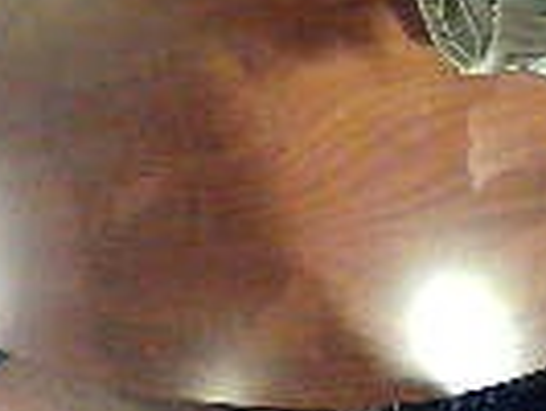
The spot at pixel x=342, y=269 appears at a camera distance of 6.2 in.
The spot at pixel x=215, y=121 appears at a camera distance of 6.0 in.
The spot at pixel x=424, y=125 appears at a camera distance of 5.3 in.
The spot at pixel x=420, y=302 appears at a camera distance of 6.1 in.
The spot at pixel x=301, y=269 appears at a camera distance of 6.4 in.
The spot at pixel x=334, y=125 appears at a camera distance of 5.6 in.
